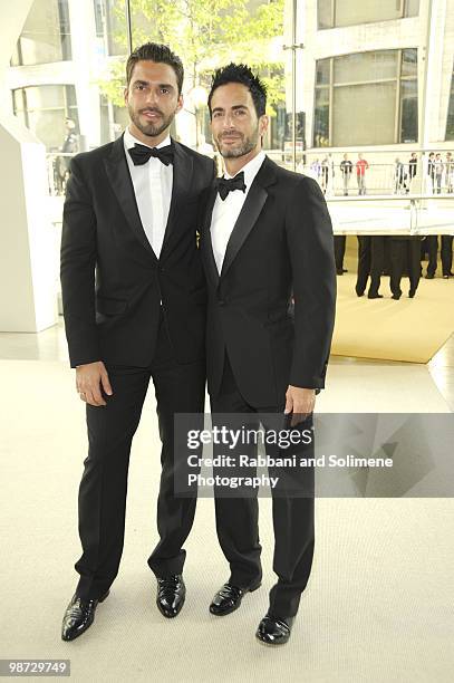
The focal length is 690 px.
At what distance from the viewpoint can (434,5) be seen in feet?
28.4

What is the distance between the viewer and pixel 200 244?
6.90 feet

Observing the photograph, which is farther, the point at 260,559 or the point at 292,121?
the point at 292,121

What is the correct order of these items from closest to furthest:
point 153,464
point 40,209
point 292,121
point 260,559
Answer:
point 260,559 < point 153,464 < point 40,209 < point 292,121

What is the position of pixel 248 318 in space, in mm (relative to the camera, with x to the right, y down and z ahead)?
(62, -67, 2031)

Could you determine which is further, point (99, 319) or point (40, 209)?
point (40, 209)

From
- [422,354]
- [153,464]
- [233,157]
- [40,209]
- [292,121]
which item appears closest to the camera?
[233,157]

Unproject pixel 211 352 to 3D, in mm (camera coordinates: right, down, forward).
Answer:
(-49, 33, 2152)

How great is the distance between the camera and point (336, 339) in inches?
239

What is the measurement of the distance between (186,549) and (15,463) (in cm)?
127

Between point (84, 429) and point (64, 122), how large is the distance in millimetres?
5717

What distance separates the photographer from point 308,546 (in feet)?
7.16

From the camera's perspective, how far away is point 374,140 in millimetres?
8914

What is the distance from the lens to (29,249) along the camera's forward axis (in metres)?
6.49

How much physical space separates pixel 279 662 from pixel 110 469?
788mm

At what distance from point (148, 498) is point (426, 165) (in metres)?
6.99

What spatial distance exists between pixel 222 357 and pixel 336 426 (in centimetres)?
218

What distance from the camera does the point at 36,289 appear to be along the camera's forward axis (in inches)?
261

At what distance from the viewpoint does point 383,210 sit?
768 centimetres

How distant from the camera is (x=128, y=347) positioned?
2156mm

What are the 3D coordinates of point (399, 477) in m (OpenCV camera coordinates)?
(0.84, 0.66, 3.37)

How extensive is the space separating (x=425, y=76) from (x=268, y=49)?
216cm

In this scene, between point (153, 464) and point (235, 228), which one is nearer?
point (235, 228)
